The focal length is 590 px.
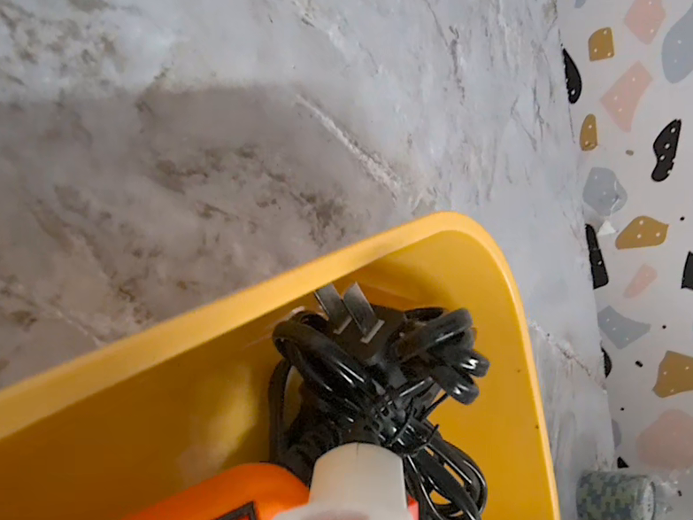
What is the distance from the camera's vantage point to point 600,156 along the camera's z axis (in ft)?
1.72

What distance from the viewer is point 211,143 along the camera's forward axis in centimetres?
20.3

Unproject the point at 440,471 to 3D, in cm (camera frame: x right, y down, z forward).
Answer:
(2.9, 6.2, 17.7)

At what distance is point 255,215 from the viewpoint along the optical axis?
0.21 metres

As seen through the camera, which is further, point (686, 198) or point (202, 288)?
point (686, 198)

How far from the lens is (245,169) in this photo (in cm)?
21.3

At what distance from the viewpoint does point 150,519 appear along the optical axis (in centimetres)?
12.8

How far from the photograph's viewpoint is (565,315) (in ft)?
1.39

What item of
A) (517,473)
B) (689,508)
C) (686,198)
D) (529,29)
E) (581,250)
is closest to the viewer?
(517,473)

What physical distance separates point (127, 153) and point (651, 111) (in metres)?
0.45

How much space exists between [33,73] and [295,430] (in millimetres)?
116

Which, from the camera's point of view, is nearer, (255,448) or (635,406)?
(255,448)

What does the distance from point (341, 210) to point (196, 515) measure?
14.3 cm

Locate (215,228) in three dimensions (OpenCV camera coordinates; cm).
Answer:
(-4.3, -0.8, 19.9)

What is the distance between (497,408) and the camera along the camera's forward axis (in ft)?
0.74

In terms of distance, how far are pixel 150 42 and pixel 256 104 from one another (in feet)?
0.13

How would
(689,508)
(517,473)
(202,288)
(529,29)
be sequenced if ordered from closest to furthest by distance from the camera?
(202,288) → (517,473) → (529,29) → (689,508)

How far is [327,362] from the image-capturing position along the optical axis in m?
0.16

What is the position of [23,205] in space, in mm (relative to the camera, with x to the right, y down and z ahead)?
(-81, -11, 155)

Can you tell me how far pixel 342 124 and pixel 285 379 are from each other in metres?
0.11

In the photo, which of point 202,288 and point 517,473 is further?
point 517,473

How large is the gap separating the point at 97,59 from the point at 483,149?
0.23m

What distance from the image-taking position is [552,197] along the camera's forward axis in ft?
1.40
